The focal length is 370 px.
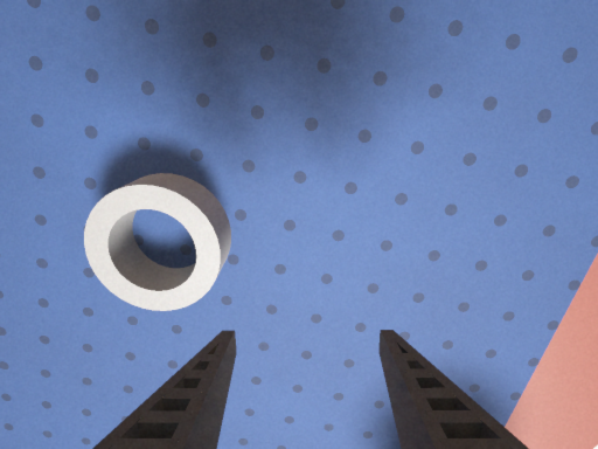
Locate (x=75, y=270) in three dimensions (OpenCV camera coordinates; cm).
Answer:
(-9.6, 2.0, 15.7)

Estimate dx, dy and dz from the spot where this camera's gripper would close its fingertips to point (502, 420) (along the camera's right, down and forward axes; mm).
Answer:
(96, 64, 81)

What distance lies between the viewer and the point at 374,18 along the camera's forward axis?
0.397ft

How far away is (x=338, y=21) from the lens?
122 millimetres

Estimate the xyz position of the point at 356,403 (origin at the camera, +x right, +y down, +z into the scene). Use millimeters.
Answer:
(28, 86, 176)

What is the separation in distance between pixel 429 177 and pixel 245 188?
0.070m

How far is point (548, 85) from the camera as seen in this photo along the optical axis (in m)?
0.126

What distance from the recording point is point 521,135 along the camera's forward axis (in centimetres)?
13.2

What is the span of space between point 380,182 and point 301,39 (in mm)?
58

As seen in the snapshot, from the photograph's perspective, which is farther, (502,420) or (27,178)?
(502,420)

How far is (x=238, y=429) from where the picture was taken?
0.603ft

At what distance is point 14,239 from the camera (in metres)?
0.153

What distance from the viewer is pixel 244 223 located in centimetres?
14.7

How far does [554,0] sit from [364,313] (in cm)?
13.0

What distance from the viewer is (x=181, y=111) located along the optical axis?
5.24 inches

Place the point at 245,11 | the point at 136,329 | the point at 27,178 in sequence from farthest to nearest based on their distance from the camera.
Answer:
the point at 136,329 > the point at 27,178 > the point at 245,11

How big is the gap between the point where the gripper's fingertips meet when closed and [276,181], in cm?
6.6

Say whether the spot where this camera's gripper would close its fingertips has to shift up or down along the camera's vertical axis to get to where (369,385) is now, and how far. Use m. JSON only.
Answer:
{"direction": "down", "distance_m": 0.045}

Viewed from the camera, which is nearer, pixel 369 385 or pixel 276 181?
pixel 276 181

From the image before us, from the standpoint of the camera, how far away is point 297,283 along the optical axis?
15.5cm

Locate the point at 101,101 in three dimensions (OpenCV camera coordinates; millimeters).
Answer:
(-72, -45, 133)

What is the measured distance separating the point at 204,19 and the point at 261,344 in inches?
5.17

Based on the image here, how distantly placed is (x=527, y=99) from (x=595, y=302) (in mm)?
94

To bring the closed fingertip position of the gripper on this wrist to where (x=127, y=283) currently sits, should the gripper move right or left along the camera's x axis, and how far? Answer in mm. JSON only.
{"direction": "left", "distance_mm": 66}

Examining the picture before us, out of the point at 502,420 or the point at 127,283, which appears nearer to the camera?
the point at 127,283

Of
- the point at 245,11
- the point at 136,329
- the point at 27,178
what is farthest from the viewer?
the point at 136,329

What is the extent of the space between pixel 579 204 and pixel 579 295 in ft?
0.140
